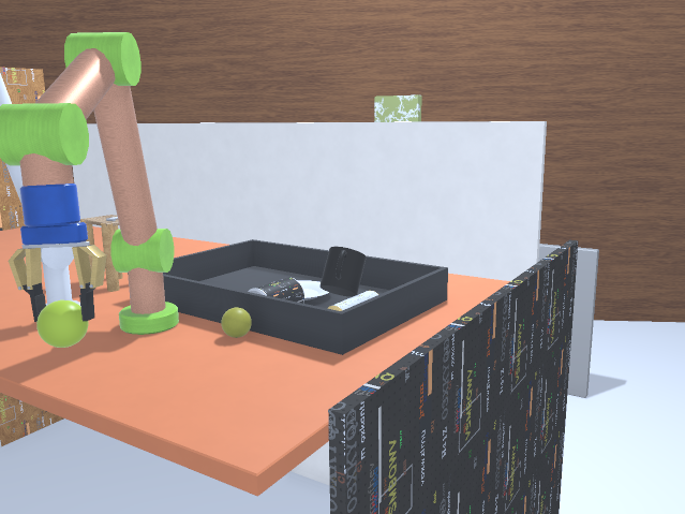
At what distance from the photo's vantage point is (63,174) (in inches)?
34.56

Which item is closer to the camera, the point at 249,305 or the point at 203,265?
the point at 249,305

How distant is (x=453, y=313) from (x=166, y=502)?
1323 mm

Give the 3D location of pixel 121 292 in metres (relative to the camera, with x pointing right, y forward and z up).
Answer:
(-0.531, 1.508, -0.085)

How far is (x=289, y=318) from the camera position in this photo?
1.155 m

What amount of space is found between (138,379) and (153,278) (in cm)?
26.5

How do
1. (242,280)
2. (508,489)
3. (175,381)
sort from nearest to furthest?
(175,381), (508,489), (242,280)

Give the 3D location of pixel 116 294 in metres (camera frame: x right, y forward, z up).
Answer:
(-0.537, 1.490, -0.089)

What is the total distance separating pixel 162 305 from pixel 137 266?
0.312ft

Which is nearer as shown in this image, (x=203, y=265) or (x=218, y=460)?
(x=218, y=460)

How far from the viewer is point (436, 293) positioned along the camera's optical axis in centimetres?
136.4

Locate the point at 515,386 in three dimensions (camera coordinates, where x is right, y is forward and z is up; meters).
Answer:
(0.315, 1.145, -0.237)

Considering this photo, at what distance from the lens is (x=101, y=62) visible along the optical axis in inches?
39.19

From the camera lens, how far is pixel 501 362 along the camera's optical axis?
1057 millimetres

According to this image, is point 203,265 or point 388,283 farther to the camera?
point 203,265

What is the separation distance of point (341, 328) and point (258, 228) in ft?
3.573

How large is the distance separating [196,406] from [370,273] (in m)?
0.684

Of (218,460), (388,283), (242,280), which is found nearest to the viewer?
(218,460)

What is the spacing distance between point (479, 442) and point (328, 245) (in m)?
1.056

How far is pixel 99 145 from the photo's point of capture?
8.149ft

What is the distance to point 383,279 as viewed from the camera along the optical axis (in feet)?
4.890

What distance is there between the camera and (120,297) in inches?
57.59

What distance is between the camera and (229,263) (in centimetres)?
166.6
